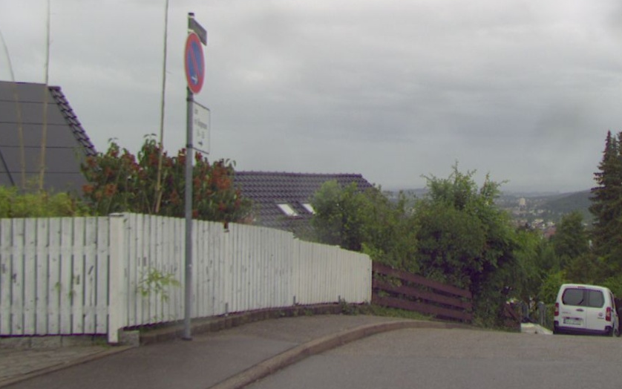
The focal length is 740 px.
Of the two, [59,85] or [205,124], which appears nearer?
[205,124]

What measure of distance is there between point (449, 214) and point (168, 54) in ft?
43.1

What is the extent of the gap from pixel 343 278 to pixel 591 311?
12.7 m

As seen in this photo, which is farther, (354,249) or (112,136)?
(354,249)

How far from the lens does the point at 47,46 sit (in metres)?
7.00

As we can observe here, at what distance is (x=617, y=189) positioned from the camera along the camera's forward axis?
66.7 metres

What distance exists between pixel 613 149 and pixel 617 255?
9.96 m

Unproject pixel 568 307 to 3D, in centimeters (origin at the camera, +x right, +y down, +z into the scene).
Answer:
(793, 336, 2235)

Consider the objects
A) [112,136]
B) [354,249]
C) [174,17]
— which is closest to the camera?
[174,17]

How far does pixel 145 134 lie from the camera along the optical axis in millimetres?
9705

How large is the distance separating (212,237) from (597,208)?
6656 centimetres

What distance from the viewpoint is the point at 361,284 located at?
44.2 feet

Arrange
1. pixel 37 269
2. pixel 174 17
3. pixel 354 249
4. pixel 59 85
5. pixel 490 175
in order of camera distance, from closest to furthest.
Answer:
1. pixel 37 269
2. pixel 174 17
3. pixel 354 249
4. pixel 59 85
5. pixel 490 175

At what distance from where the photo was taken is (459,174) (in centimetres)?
2202

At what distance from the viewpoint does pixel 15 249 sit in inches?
260

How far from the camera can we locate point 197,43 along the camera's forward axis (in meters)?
7.42

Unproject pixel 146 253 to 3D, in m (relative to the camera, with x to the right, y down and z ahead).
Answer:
(-1.52, 0.53, 6.96)

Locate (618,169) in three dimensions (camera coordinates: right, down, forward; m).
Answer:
(28.49, -2.21, 66.52)

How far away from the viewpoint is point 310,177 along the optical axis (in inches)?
1178

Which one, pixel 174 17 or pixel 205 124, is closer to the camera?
pixel 174 17

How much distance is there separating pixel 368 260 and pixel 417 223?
248 inches

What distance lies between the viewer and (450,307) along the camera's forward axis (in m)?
18.6

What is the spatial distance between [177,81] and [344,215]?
8.15 m
